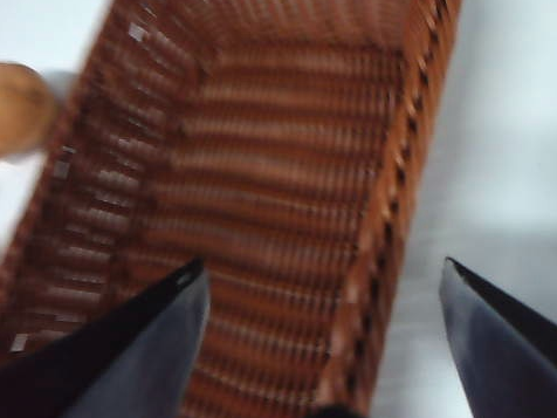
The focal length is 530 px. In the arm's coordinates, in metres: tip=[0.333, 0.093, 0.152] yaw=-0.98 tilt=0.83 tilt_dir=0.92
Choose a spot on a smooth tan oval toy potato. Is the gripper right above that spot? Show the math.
Smooth tan oval toy potato: pixel (0, 104)
Going straight down, the gripper lands at: (390, 313)
Offset right in the picture ≈ -0.230 m
Offset up in the picture ≈ 0.130 m
Picture right, in the arm's axes = (cos(yaw), sin(yaw)) = (cos(-0.98), sin(-0.98)) = (0.557, -0.830)
Picture up, in the arm's axes = (-sin(yaw), cos(yaw)) = (0.830, 0.557)
Move = offset right × picture right + offset up × picture up = -0.230 × (0.557, -0.830) + 0.130 × (0.830, 0.557) = (-0.020, 0.263) m
New position = tip + move = (0.333, 0.093) + (-0.020, 0.263) = (0.313, 0.356) m
Length of the move = √((-0.020)² + 0.263²) = 0.264 m
Lined up (within 0.02 m)? 0.264 ≥ 0.02, so no
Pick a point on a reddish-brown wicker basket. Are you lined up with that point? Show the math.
Reddish-brown wicker basket: pixel (243, 128)
Going straight down, the gripper lands at: (390, 313)
Offset right in the picture ≈ -0.092 m
Offset up in the picture ≈ 0.116 m
Picture right, in the arm's axes = (cos(yaw), sin(yaw)) = (cos(-0.98), sin(-0.98)) = (0.557, -0.830)
Picture up, in the arm's axes = (-sin(yaw), cos(yaw)) = (0.830, 0.557)
Move = offset right × picture right + offset up × picture up = -0.092 × (0.557, -0.830) + 0.116 × (0.830, 0.557) = (0.045, 0.141) m
New position = tip + move = (0.333, 0.093) + (0.045, 0.141) = (0.378, 0.234) m
Length of the move = √(0.045² + 0.141²) = 0.148 m
Lined up (within 0.02 m)? 0.148 ≥ 0.02, so no
